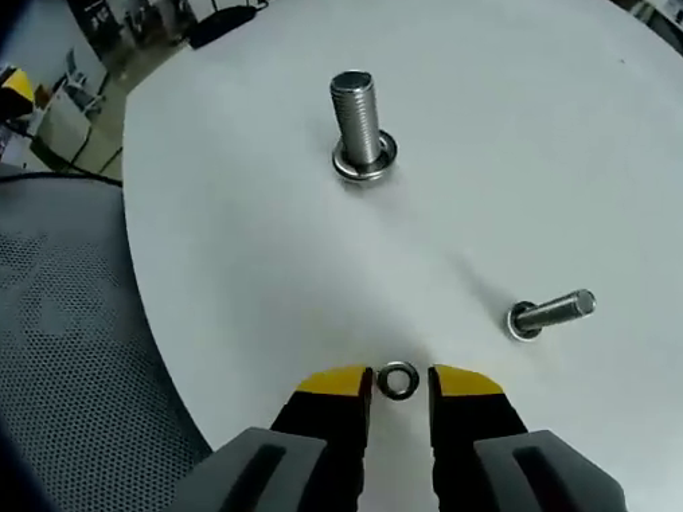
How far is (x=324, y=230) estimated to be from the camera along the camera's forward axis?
0.159 metres

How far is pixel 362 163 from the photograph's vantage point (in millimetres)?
149

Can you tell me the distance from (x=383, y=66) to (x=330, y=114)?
0.243 ft

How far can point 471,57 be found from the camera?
0.195 metres

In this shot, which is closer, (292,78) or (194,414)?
(194,414)

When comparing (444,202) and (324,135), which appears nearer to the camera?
(444,202)

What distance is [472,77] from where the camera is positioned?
18.5 cm

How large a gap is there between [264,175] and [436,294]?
133 mm

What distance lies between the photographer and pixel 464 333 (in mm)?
127

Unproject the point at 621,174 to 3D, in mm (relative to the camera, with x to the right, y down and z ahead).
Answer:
(214, -63, 132)

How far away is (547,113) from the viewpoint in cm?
16.1

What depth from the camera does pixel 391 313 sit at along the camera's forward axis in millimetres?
138

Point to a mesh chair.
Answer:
(55, 337)

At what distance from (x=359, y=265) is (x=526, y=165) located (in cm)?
12.6

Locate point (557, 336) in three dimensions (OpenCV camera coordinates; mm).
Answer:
(112, 45, 115)

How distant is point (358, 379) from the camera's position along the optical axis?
9.6 centimetres

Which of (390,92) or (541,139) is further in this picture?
(390,92)

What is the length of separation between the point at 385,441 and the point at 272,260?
0.374ft

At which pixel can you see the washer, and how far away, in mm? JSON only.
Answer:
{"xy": [399, 379], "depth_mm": 126}
